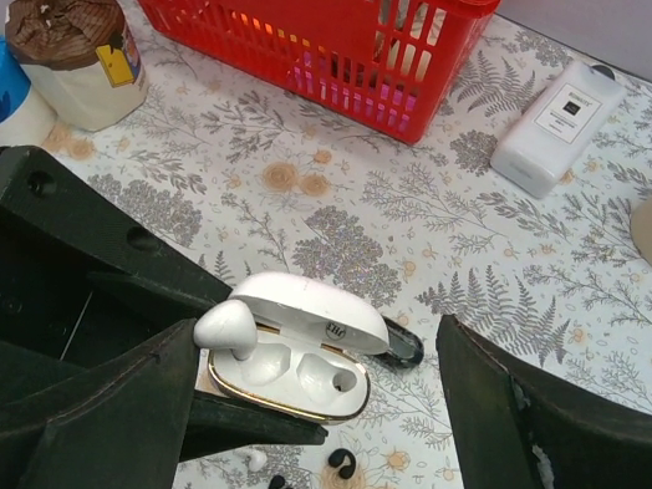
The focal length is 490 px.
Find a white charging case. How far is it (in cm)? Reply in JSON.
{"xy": [300, 375], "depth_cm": 15.5}
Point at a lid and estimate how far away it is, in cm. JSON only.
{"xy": [307, 310], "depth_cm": 14.5}
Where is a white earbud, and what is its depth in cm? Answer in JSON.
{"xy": [228, 326], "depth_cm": 14.3}
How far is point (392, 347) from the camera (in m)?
0.462
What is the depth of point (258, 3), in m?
0.476
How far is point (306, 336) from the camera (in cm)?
16.1
